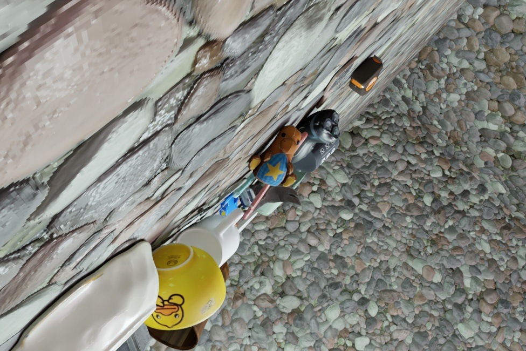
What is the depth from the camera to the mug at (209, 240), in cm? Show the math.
Opposite edges: (241, 210), (214, 259)
Physical span across the line of sight ~ 8.5 cm
Span in the image = sqrt((241 - 214)**2 + (259 - 210)**2) = 56 px
Focal length ~ 500 px
Distance from the camera = focal length * physical span / span in the image = 500 * 8.5 / 56 = 75.9 cm
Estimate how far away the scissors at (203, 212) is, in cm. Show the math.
Opposite edges: (155, 242), (253, 177)
Physical span across the line of sight ~ 16.0 cm
Span in the image = sqrt((253 - 155)**2 + (242 - 177)**2) = 118 px
Distance from the camera = focal length * physical span / span in the image = 500 * 16.0 / 118 = 67.8 cm
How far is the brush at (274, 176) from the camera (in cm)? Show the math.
Opposite edges: (307, 133), (242, 219)
Physical span across the line of sight ~ 16.9 cm
Span in the image = sqrt((307 - 242)**2 + (219 - 133)**2) = 108 px
Distance from the camera = focal length * physical span / span in the image = 500 * 16.9 / 108 = 78.2 cm
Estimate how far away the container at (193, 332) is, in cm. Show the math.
Opposite edges: (150, 335), (229, 268)
Physical span across the line of sight ~ 20.1 cm
Span in the image = sqrt((229 - 150)**2 + (335 - 268)**2) = 104 px
Distance from the camera = focal length * physical span / span in the image = 500 * 20.1 / 104 = 96.6 cm
